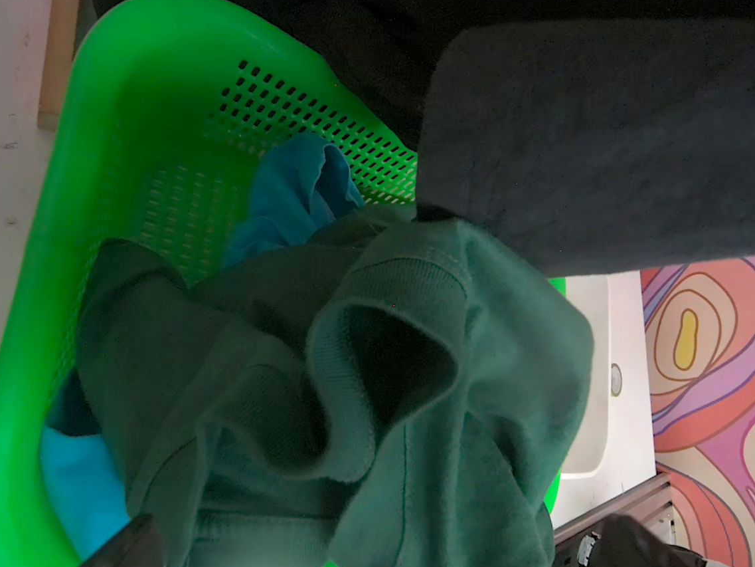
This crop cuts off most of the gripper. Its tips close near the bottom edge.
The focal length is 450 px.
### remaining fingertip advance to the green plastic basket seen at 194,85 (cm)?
20.1cm

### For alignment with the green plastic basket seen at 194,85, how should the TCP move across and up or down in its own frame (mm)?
left 99mm / up 71mm

